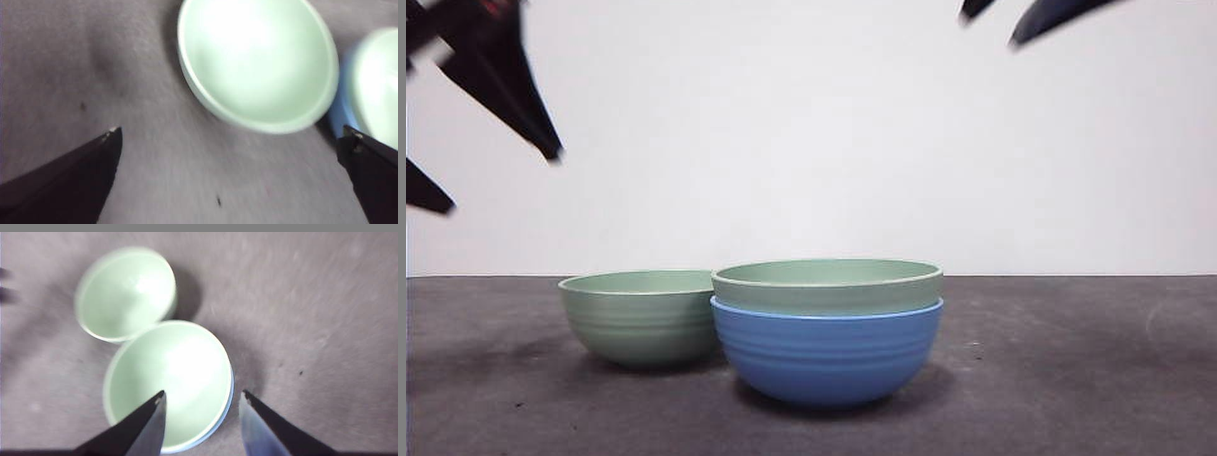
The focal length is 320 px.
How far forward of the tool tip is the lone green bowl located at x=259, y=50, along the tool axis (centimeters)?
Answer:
Still 18.2 cm.
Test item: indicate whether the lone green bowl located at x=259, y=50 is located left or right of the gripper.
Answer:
Confirmed: right.
